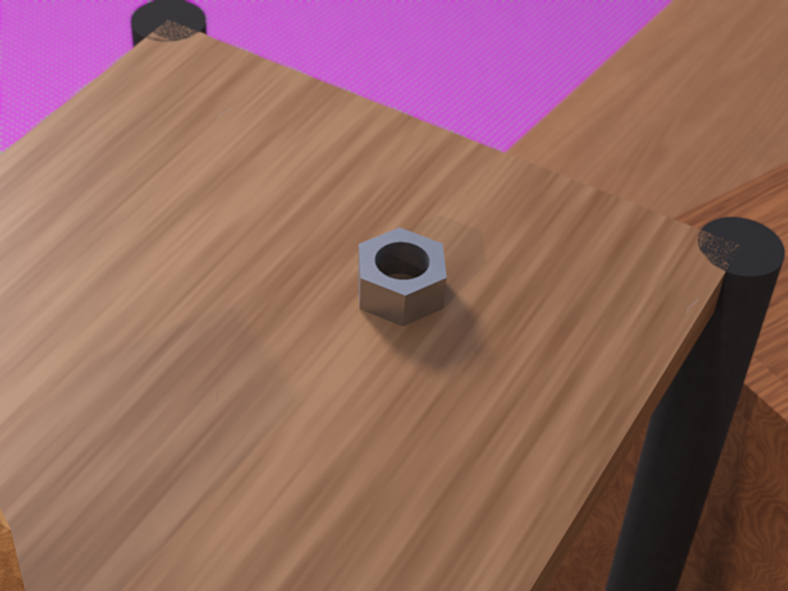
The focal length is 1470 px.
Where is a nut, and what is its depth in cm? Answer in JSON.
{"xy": [401, 259], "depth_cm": 33.9}
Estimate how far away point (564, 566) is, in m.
0.550
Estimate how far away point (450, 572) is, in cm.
28.4
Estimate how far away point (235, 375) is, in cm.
31.8
